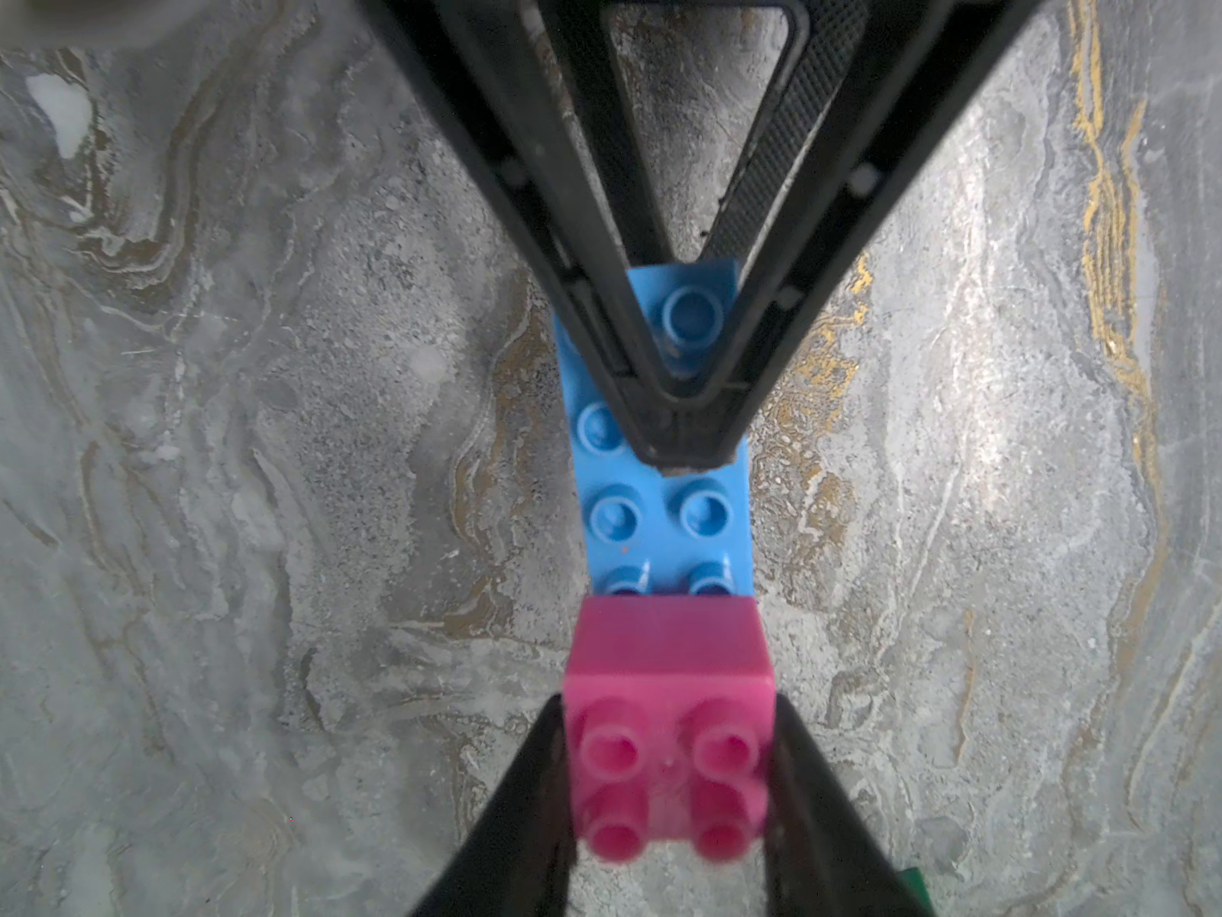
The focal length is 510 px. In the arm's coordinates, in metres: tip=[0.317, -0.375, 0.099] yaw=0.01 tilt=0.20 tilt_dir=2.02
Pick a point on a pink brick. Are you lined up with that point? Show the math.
Pink brick: at (670, 690)
Going straight down, the gripper lands at: (674, 725)
Error right in the picture ~ 0.000 m
Error up in the picture ~ 0.019 m
Picture right, in the arm's axes = (cos(yaw), sin(yaw)) = (cos(0.01), sin(0.01)) = (1.000, 0.010)
Picture up, in the arm's axes = (-sin(yaw), cos(yaw)) = (-0.010, 1.000)
Move = error right * picture right + error up * picture up = 0.000 * (1.000, 0.010) + 0.019 * (-0.010, 1.000) = (0.000, 0.019) m
Target = tip + move = (0.317, -0.375) + (0.000, 0.019) = (0.317, -0.356) m
Distance to move = sqrt(0.000**2 + 0.019**2) = 0.019 m
Lined up (within 0.02 m)? 0.019 < 0.02, so yes
